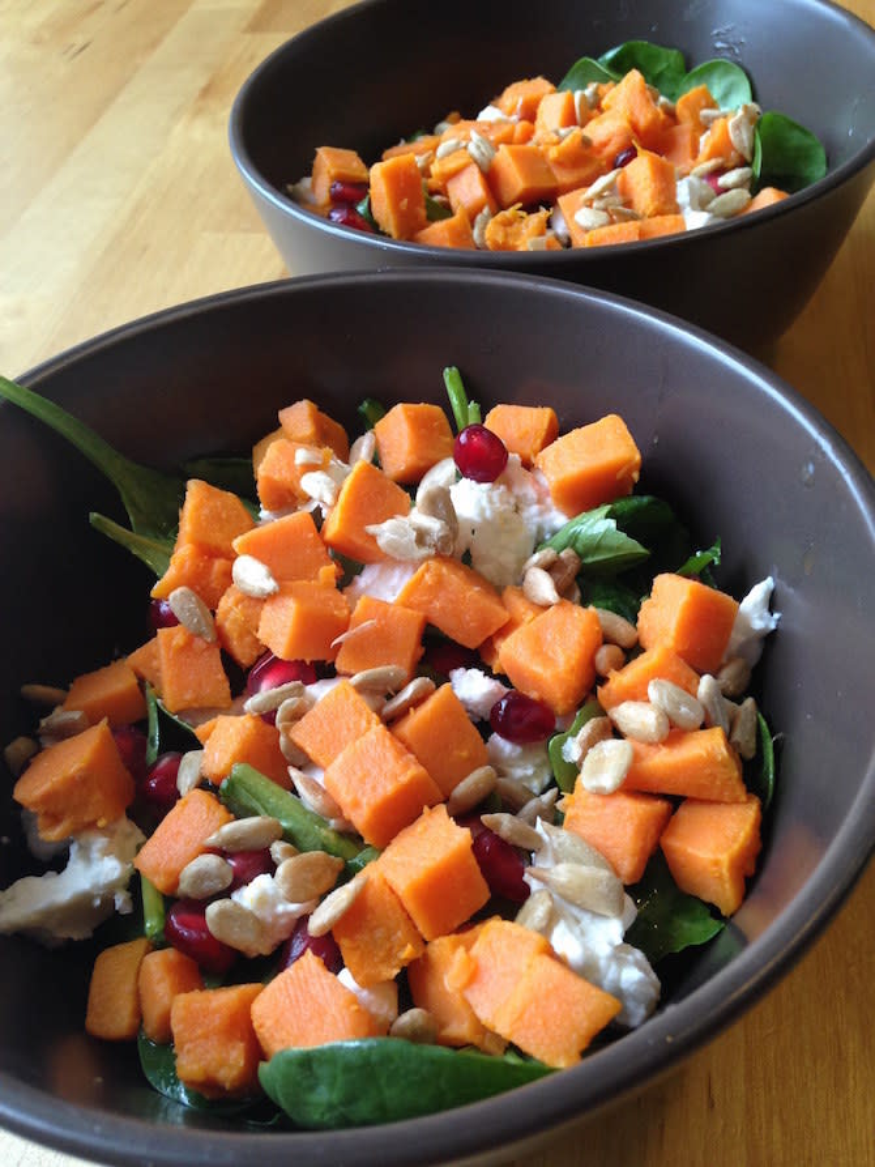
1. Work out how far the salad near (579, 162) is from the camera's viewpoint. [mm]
The camera is 378 millimetres from the salad near (579, 162).
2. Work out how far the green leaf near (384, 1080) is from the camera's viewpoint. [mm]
The camera is 217 millimetres from the green leaf near (384, 1080).
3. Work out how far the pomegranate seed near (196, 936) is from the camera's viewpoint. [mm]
The camera is 248 millimetres from the pomegranate seed near (196, 936).
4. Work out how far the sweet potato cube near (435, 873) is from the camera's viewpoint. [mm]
The camera is 238 millimetres from the sweet potato cube near (435, 873).
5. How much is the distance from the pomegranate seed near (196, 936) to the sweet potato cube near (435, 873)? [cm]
About 4 centimetres.
